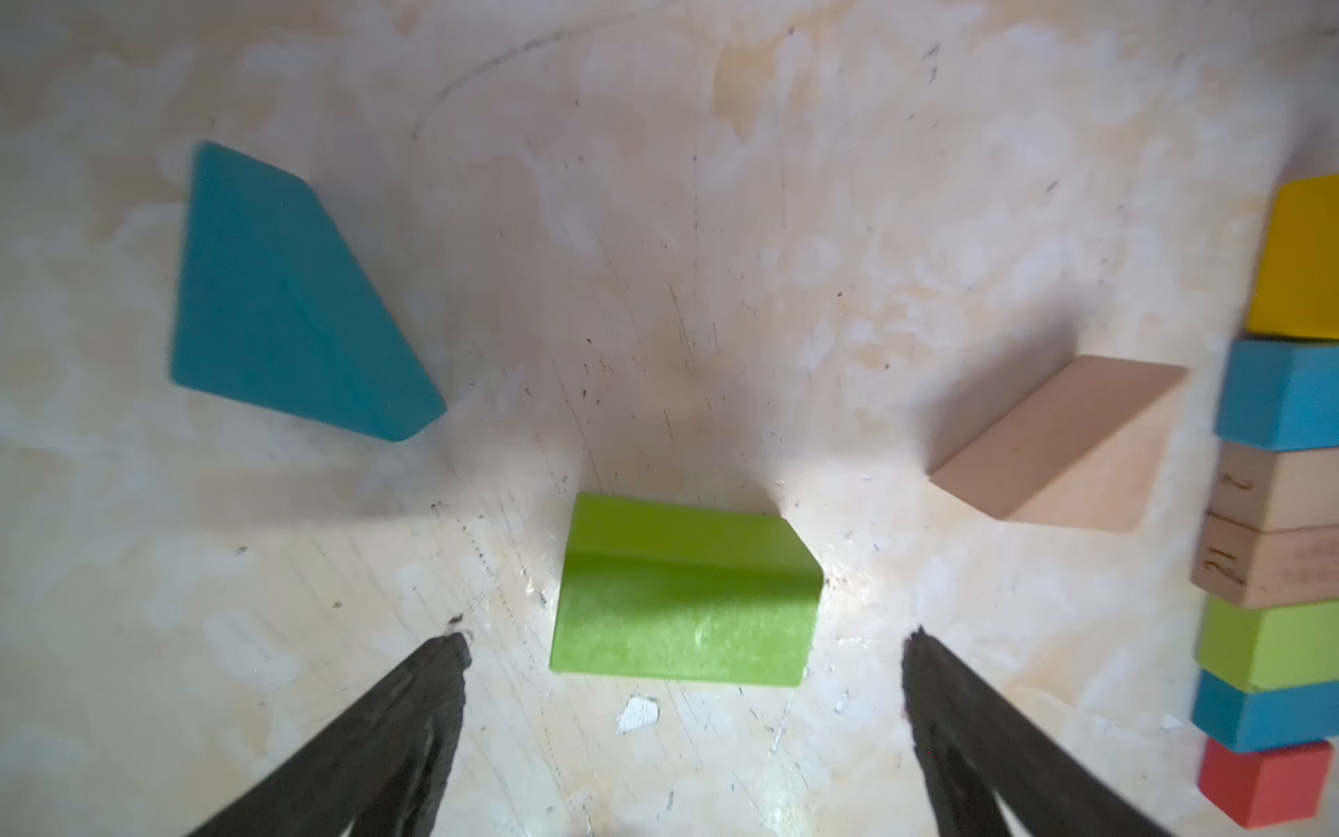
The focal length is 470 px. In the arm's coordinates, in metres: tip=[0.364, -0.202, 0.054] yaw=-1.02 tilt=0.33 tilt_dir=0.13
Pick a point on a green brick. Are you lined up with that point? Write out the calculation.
Green brick: pixel (690, 594)
Spot straight below the gripper: (665, 622)
Gap right in the picture ≈ 0.006 m
Gap up in the picture ≈ 0.007 m
Picture right, in the arm's axes = (cos(yaw), sin(yaw)) = (cos(-1.02), sin(-1.02)) = (0.523, -0.852)
Picture up, in the arm's axes = (-sin(yaw), cos(yaw)) = (0.852, 0.523)
Move = gap right × picture right + gap up × picture up = 0.006 × (0.523, -0.852) + 0.007 × (0.852, 0.523) = (0.009, -0.001) m
Goal = tip + move = (0.364, -0.202) + (0.009, -0.001) = (0.373, -0.203) m
Length of the move = √(0.009² + (-0.001)²) = 0.009 m
Lined up (within 0.02 m)? 0.009 < 0.02, so yes
